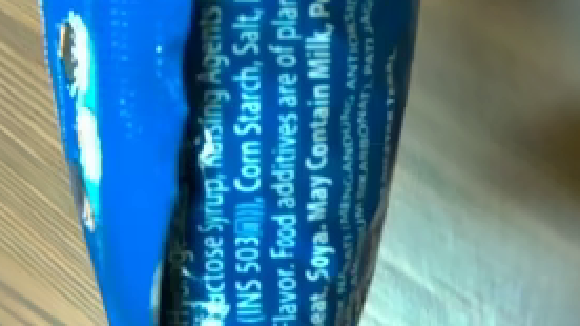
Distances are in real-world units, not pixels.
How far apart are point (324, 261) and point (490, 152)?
4.13 inches

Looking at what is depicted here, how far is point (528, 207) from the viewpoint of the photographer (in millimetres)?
160

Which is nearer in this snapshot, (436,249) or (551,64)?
(551,64)

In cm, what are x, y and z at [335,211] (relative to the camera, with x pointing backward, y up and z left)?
(-6.5, -0.4, -0.4)

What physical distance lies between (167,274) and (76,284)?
0.192 meters

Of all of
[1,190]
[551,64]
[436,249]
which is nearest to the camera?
[551,64]

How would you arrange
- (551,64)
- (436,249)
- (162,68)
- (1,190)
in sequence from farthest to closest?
(1,190) > (436,249) > (551,64) > (162,68)

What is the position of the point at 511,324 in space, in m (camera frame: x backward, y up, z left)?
(-0.171, -0.038, -0.052)

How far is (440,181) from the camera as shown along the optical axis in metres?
0.168

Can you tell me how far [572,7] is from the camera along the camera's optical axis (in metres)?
0.144

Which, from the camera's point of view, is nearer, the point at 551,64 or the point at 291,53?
the point at 291,53

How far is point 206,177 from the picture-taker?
0.060 meters

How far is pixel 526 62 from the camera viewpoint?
5.94 inches

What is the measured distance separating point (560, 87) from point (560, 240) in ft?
0.114

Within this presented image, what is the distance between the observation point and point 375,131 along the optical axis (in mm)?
65

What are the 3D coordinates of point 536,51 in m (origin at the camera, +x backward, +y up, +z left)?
(-0.149, 0.024, -0.052)

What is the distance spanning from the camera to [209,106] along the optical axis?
0.059 m

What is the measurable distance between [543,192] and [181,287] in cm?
11.6

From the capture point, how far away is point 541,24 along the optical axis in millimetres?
147

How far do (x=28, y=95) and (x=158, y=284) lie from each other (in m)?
0.182

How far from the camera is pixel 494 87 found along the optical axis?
0.509 feet
